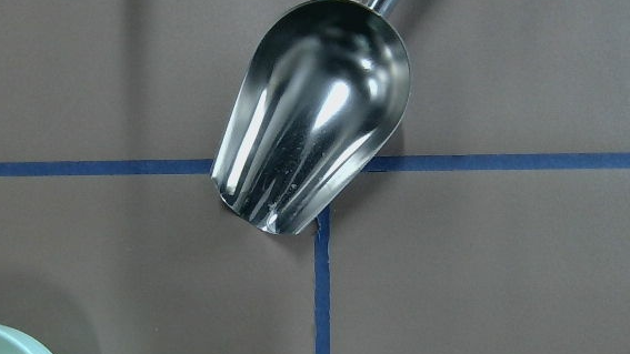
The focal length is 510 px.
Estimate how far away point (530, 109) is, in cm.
33.3
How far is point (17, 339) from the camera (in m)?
0.318
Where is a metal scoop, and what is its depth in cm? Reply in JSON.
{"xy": [322, 99], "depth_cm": 32.3}
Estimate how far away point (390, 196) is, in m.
0.339
